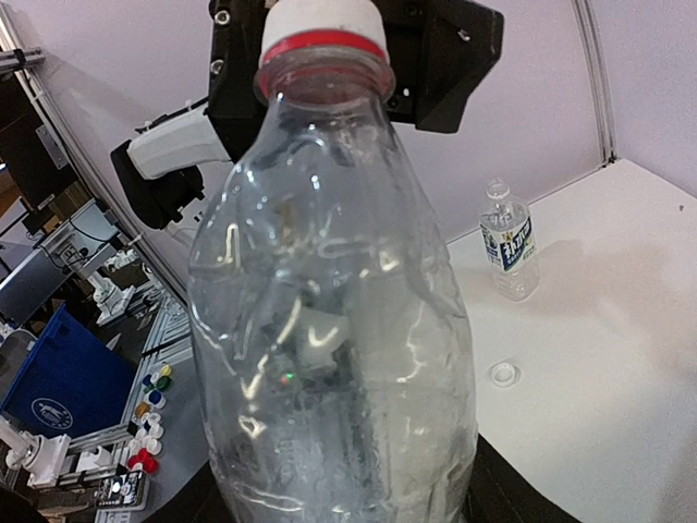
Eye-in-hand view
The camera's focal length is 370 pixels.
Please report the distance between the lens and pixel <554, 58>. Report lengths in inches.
Pixel <554, 58> sits about 23.5 inches away.
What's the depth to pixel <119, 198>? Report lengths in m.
Maybe 0.635 meters.
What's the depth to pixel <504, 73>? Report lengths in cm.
Pixel <504, 73> sits about 60.5 centimeters away.
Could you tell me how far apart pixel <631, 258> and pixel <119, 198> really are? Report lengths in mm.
Close to 929 millimeters.
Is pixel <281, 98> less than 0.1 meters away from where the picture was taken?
yes
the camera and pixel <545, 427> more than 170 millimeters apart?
yes
